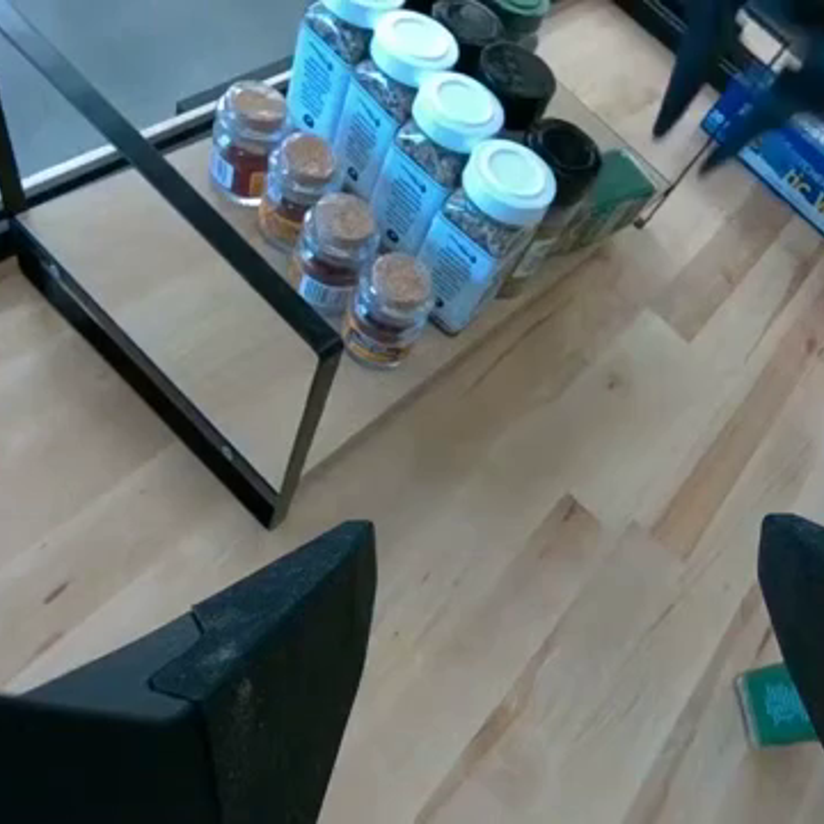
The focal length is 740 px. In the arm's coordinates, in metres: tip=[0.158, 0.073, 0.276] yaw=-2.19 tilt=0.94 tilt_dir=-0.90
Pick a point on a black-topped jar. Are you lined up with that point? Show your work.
Black-topped jar: pixel (516, 72)
Spot straight below the gripper: (300, 761)
Error right in the image ≈ 0.050 m
Error up in the image ≈ 0.321 m
Image right, in the arm's axes = (cos(yaw), sin(yaw)) = (cos(-2.19), sin(-2.19)) = (-0.580, -0.814)
Image up, in the arm's axes = (-sin(yaw), cos(yaw)) = (0.814, -0.580)
Move = error right * image right + error up * image up = 0.050 * (-0.580, -0.814) + 0.321 * (0.814, -0.580) = (0.232, -0.227) m
New position = tip + move = (0.158, 0.073) + (0.232, -0.227) = (0.390, -0.154) m
Length of the move = sqrt(0.232^2 + (-0.227)^2) = 0.325 m
Lined up (within 0.02 m)? 0.325 >= 0.02, so no
